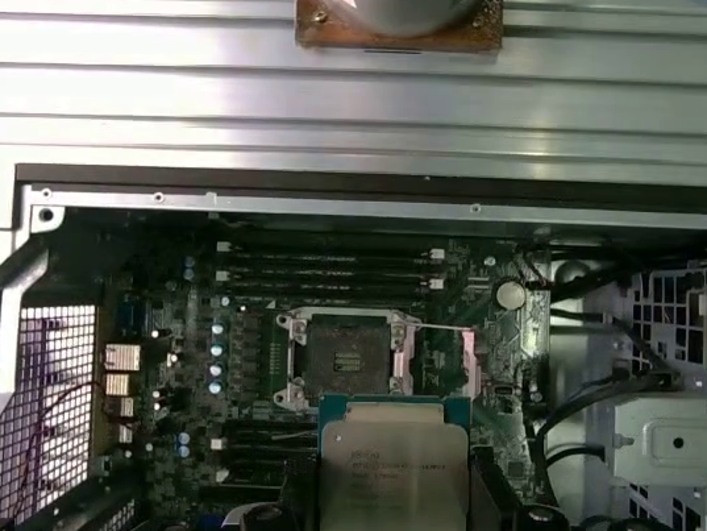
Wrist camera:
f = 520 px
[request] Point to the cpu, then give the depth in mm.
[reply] (394, 477), 149 mm
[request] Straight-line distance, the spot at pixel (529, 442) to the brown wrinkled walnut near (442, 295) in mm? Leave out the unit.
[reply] not in frame
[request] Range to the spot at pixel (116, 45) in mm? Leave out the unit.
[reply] 408
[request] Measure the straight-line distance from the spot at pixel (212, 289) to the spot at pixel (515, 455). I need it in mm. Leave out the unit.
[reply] 245
